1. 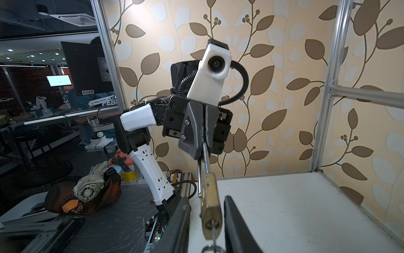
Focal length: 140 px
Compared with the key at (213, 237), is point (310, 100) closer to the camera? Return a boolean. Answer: False
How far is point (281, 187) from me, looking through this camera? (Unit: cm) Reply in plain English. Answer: Its depth is about 69.6 cm.
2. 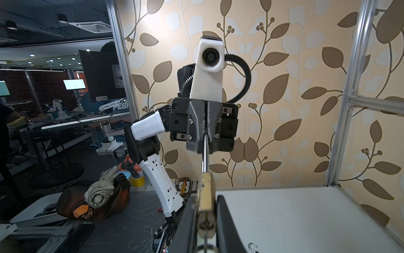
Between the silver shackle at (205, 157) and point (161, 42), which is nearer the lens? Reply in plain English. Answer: That's the silver shackle at (205, 157).
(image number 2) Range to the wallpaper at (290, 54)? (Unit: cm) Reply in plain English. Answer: I'd say 63.5 cm.
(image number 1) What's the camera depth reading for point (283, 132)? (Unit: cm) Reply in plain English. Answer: It's 78.3 cm away.
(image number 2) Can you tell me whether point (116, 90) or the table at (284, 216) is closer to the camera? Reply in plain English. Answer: Looks like the table at (284, 216).
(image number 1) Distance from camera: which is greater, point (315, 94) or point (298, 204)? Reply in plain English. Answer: Looks like point (315, 94).
